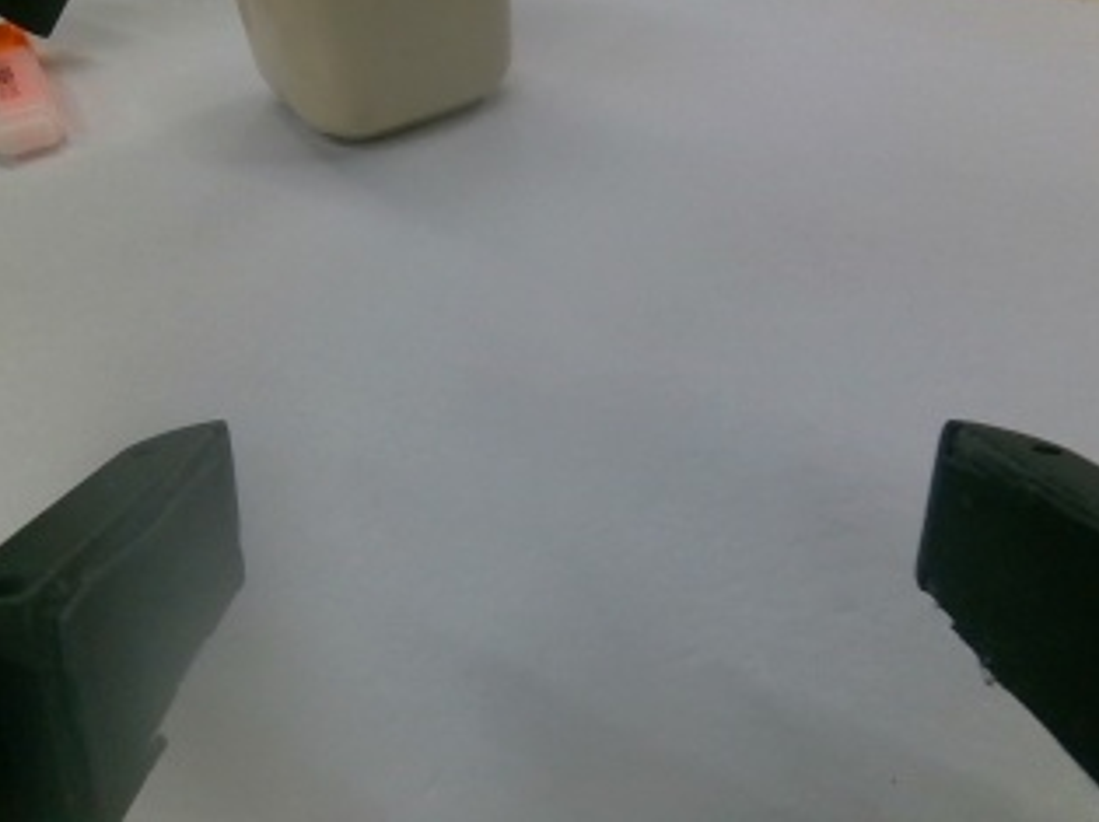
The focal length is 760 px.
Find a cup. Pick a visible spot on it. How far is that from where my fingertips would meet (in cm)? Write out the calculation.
Where the fingertips would meet: at (570, 445), depth ≈ 11.2 cm
Cup: at (372, 50), depth ≈ 23.7 cm
Ahead = object depth − fingertip depth = 23.7 − 11.2 = 12.5 cm
Right of the fingertips ≈ -5.2 cm
Down from the fingertips ≈ -11.6 cm
Distance = √(ahead² + right² + down²) = √(12.5² + (-5.2)² + (-11.6)²) = 17.8 cm
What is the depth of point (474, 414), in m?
0.17
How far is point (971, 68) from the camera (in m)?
0.28
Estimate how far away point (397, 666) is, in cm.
13.2
